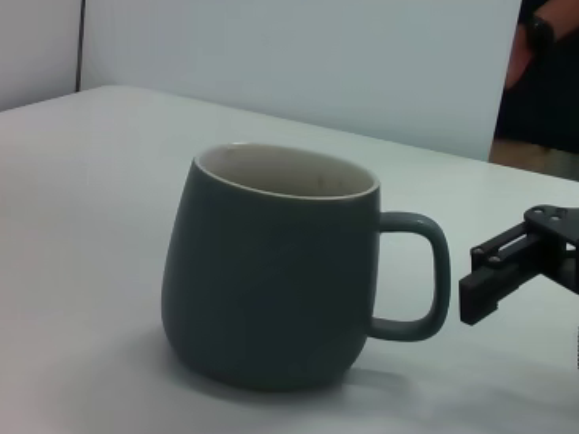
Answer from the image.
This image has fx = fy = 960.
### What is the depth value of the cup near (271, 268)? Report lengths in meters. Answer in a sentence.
The cup near (271, 268) appears at a camera distance of 0.388 m.

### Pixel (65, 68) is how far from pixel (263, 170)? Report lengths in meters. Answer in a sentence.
The actual distance between pixel (263, 170) and pixel (65, 68) is close to 0.495 m.

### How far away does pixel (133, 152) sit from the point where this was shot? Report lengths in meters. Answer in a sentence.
In this image, the depth of pixel (133, 152) is roughly 0.732 m.

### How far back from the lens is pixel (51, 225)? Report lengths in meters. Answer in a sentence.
Along the camera's viewing axis, pixel (51, 225) is 0.565 m out.

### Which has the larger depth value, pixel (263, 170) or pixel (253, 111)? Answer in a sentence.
Looking at pixel (263, 170) and pixel (253, 111), the one further back is pixel (253, 111).

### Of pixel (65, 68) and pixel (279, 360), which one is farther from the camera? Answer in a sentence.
Seen from the camera, of pixel (279, 360) and pixel (65, 68) the further one is pixel (65, 68).

